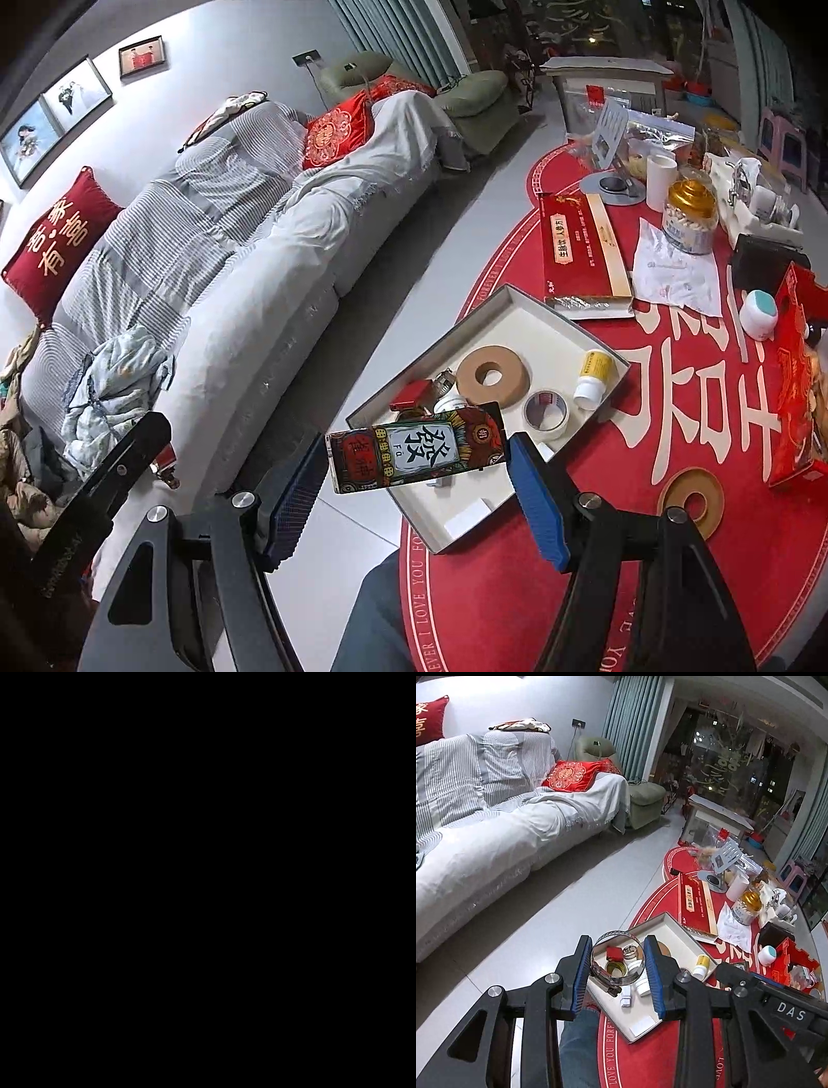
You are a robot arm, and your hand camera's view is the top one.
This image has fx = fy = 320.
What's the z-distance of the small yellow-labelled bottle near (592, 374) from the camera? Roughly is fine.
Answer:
around 30cm
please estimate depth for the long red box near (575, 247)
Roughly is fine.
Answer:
around 43cm
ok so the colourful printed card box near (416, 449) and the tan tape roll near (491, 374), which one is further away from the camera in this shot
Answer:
the tan tape roll
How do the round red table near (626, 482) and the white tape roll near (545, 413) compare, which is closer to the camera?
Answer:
the round red table
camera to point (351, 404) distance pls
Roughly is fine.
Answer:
around 101cm
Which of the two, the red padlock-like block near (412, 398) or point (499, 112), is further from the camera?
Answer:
point (499, 112)
